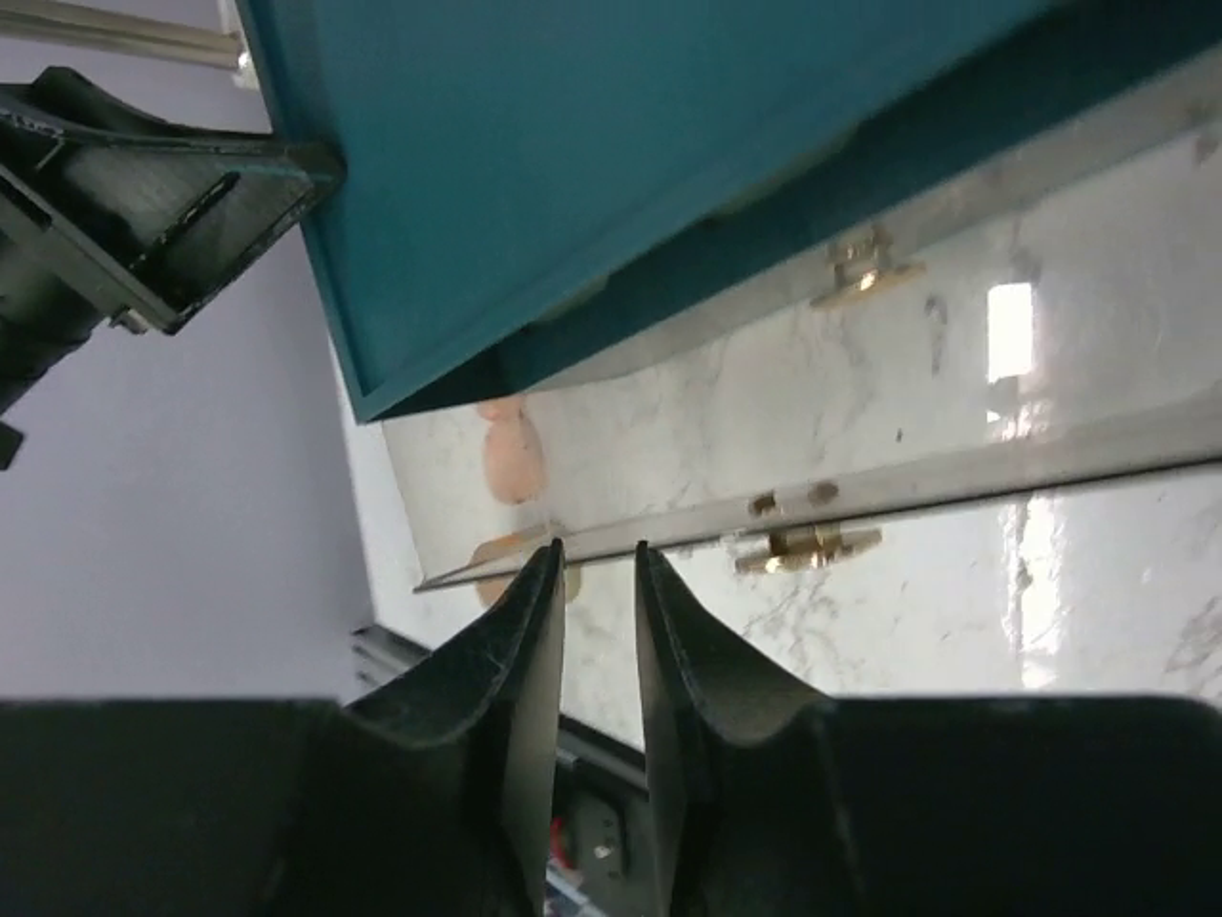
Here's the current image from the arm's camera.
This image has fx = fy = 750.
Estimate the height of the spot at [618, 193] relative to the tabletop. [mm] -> 159 mm
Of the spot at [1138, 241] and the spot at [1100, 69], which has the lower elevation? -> The spot at [1138, 241]
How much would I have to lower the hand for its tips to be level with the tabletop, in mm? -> 196 mm
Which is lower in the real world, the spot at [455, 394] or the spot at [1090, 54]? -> The spot at [1090, 54]
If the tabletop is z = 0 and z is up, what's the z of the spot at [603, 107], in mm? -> 158 mm
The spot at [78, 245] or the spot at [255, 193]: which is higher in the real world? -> The spot at [78, 245]
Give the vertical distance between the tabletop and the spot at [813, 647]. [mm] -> 0 mm
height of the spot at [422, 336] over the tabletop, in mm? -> 158 mm
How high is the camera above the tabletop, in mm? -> 288 mm
